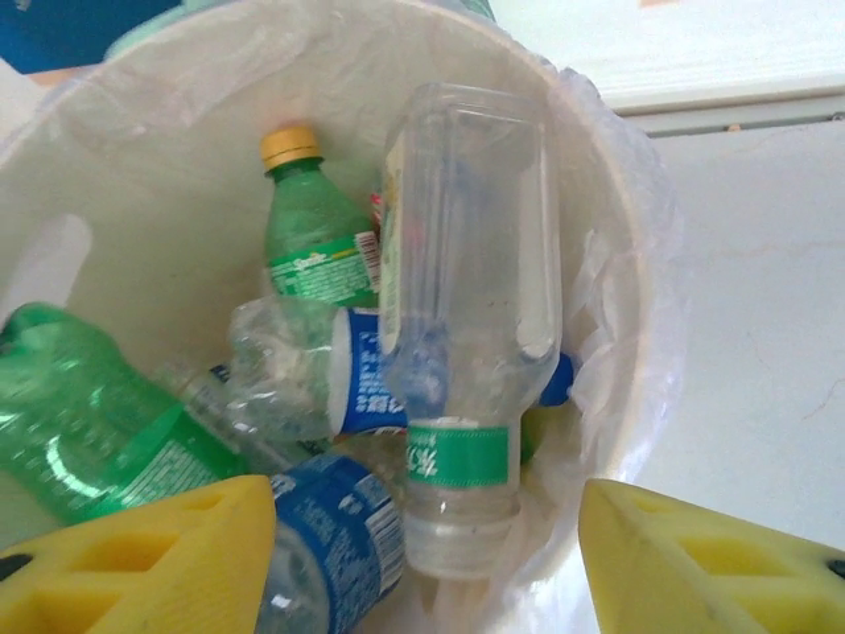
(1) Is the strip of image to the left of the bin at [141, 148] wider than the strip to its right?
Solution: no
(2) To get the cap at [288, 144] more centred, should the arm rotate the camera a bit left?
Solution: yes
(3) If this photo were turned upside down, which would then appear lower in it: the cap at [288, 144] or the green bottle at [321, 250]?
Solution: the cap
